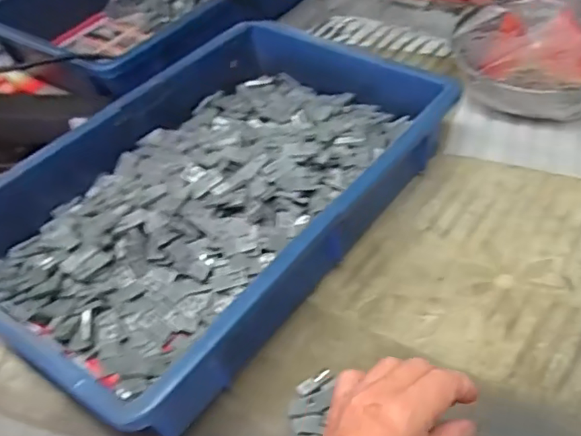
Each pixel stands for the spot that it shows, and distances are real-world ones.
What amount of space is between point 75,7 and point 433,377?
2.773 ft

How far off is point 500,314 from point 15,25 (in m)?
0.75

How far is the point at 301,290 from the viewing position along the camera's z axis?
446 mm

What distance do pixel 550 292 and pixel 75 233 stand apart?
0.42 meters

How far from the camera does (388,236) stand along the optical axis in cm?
51.1

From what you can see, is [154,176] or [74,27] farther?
[74,27]

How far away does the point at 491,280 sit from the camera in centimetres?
44.6

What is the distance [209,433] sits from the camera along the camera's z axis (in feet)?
1.31

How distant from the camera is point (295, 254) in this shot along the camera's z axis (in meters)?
0.41

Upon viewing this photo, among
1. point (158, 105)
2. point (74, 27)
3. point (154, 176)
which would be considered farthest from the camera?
point (74, 27)

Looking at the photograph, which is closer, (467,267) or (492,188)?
(467,267)

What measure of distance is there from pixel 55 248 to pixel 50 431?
0.16 metres

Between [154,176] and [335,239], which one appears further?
[154,176]

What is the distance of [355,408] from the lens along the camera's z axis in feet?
0.87

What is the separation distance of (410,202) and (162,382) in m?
0.31

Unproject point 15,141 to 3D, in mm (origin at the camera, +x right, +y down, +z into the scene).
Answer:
(-330, -86, 738)

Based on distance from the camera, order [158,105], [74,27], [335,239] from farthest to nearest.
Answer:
[74,27] > [158,105] > [335,239]

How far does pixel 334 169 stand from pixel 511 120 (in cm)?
24.3

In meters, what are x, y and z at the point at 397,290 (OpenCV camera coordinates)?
(0.100, 0.067, 0.463)

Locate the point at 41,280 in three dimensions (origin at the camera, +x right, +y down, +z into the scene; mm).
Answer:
(-213, 60, 502)

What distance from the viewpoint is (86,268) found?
18.96 inches

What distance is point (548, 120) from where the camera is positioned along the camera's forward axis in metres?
0.58

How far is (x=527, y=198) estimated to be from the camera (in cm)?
50.9
